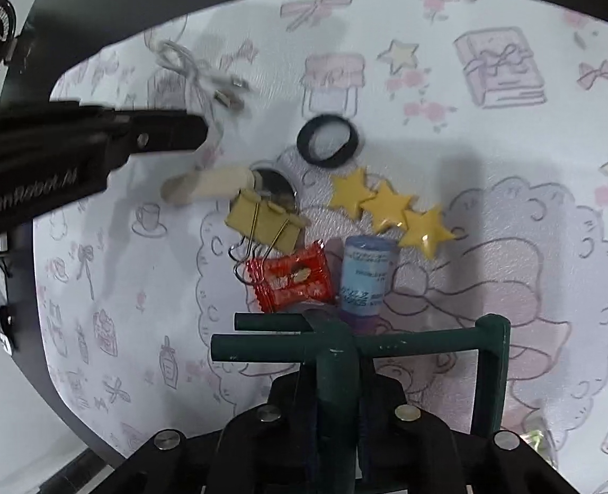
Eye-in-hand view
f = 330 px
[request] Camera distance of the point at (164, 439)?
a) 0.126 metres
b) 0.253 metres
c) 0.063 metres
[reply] c
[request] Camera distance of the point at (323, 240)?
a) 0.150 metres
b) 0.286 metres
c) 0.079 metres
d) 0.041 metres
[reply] a
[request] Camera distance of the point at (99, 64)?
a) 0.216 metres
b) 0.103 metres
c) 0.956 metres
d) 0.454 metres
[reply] a
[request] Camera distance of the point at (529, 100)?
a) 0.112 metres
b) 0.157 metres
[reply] a
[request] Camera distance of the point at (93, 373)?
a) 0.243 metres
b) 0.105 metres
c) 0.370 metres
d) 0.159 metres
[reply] a
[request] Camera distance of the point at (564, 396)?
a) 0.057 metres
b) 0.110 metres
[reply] b
